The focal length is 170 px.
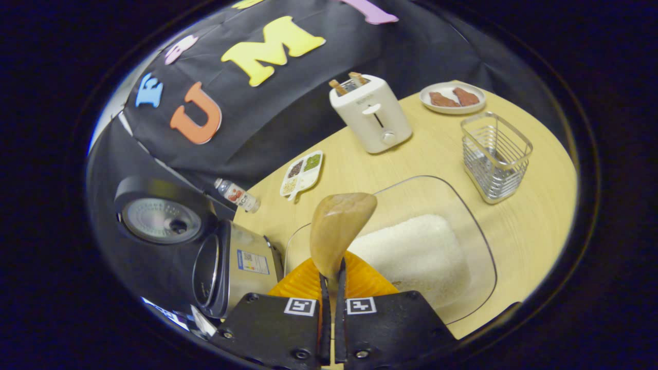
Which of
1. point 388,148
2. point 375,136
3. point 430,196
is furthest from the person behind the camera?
point 388,148

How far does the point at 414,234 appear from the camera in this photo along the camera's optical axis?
0.21 m

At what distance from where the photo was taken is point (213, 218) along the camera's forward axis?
0.959 feet

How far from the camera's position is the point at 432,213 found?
222 mm

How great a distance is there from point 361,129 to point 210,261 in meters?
0.42

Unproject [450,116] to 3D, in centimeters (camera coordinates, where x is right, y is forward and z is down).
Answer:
(29.9, 29.7, -20.2)

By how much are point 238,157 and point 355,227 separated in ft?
2.72

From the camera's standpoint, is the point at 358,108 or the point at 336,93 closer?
the point at 358,108

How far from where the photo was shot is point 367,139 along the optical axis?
0.35 metres

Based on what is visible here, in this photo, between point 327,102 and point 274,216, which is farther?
point 327,102

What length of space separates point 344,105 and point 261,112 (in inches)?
18.82

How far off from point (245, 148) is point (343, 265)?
0.78 m

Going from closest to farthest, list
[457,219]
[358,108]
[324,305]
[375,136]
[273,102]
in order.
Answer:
[324,305], [457,219], [358,108], [375,136], [273,102]

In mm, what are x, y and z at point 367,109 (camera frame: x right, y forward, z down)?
(72, 283, -172)

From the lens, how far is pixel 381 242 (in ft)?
0.78

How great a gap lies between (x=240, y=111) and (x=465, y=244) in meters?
0.85

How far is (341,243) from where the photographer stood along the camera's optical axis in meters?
0.09

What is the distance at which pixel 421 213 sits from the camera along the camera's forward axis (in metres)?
0.24

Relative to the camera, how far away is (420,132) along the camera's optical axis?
33.8 centimetres

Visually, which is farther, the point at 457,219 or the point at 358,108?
the point at 358,108

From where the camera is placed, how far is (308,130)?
2.218ft

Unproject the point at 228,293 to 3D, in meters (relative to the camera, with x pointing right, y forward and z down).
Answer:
(-0.146, 0.156, 0.172)

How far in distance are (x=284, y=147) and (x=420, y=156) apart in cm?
60.0
